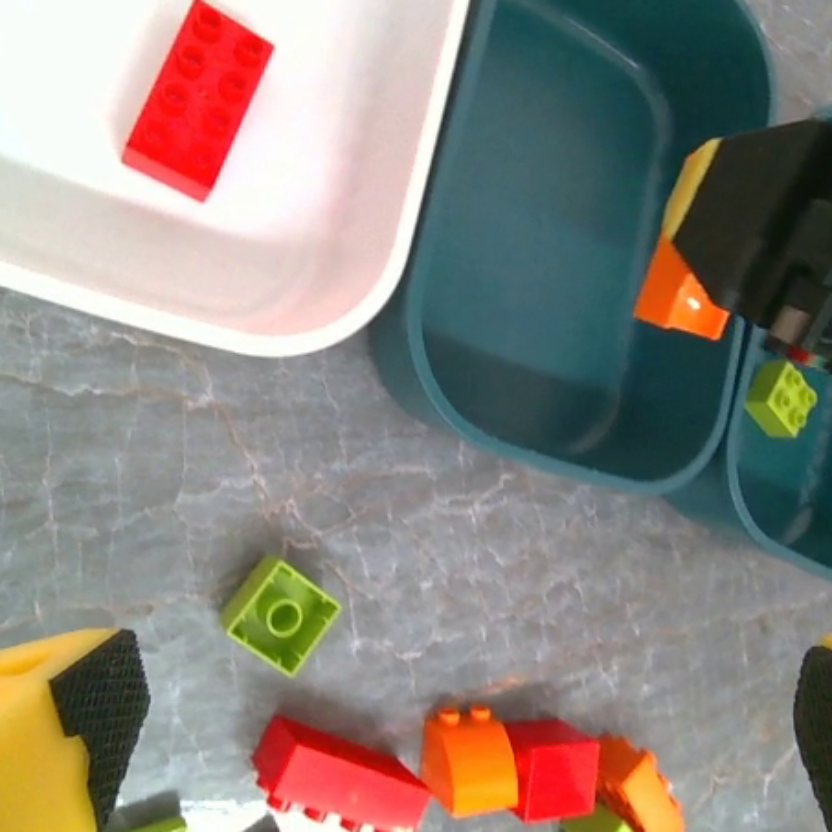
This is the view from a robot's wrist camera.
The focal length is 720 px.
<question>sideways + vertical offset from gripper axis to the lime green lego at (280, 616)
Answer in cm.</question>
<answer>left 7 centimeters, down 12 centimeters</answer>
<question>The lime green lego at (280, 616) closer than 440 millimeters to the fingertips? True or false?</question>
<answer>true</answer>
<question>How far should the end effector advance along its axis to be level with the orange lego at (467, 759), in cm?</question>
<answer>roughly 14 centimeters</answer>
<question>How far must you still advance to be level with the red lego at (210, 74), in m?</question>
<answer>roughly 0.22 meters</answer>
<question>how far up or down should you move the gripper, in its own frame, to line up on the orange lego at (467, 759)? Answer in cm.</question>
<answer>down 19 centimeters</answer>
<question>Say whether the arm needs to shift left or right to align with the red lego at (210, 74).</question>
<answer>left</answer>
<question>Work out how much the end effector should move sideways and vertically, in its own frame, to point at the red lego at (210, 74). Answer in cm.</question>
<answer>left 10 centimeters, up 6 centimeters</answer>
